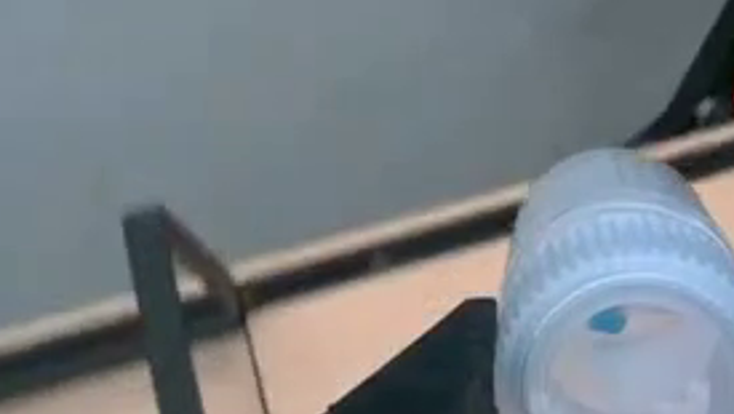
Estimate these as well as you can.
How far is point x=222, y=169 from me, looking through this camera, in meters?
Estimated at 1.339 m.
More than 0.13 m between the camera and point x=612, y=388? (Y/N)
N
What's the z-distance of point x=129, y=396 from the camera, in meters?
Point x=129, y=396 sits about 0.423 m away.
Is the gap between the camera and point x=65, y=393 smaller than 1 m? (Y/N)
Y
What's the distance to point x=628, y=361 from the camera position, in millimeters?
Somewhere near 87 mm.
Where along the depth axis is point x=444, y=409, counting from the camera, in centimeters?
The camera is 7.2 cm from point x=444, y=409.
